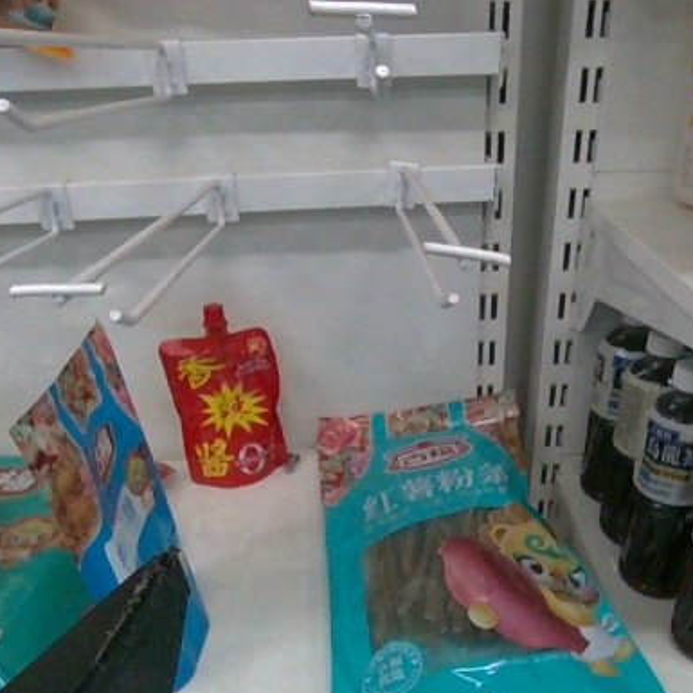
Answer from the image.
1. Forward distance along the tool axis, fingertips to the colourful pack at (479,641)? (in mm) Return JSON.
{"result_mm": 253}
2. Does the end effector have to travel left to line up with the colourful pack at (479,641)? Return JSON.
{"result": false}
